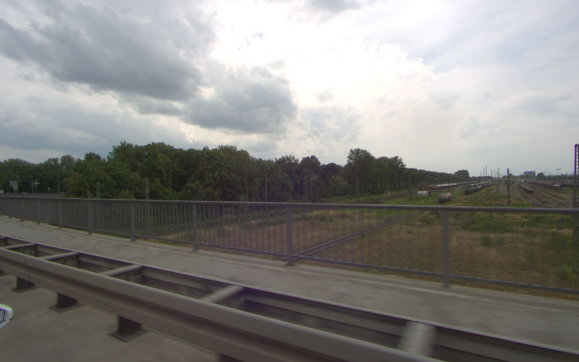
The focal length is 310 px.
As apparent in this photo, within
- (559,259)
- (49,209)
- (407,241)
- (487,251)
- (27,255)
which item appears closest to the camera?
(27,255)

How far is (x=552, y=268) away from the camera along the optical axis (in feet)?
112

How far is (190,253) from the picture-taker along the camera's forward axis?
4437cm

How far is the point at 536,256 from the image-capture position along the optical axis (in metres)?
38.0

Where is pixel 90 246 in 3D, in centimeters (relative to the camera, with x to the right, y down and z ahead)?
(-464, 146, 722)

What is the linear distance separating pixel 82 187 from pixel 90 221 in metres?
79.3

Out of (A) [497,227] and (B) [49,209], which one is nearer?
(B) [49,209]

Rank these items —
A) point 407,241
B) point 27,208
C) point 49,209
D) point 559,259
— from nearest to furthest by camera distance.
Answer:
point 49,209 < point 27,208 < point 559,259 < point 407,241

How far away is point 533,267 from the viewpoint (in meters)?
34.9

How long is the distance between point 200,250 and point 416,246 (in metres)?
32.8

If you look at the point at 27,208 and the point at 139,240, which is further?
the point at 27,208

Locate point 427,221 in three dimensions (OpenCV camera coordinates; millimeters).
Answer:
(30916, 8648, 69540)

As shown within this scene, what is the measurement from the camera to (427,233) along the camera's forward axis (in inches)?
2289

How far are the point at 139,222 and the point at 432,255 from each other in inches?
1626

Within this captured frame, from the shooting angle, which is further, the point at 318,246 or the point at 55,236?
the point at 318,246

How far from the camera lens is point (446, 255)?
40.9m

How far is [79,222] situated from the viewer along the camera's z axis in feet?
31.4

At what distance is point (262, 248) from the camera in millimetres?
47229

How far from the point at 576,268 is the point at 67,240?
4297 centimetres

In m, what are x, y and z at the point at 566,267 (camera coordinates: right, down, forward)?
(26.74, 8.00, 30.02)

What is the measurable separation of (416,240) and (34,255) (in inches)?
2130

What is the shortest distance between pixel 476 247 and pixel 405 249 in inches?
425

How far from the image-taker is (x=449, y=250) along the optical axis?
1716 inches
